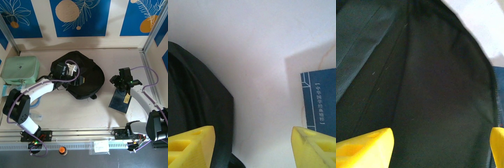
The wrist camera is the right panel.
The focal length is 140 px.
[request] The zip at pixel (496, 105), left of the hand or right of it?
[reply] Right.
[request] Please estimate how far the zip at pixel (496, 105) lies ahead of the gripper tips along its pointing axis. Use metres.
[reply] Roughly 0.110 metres.
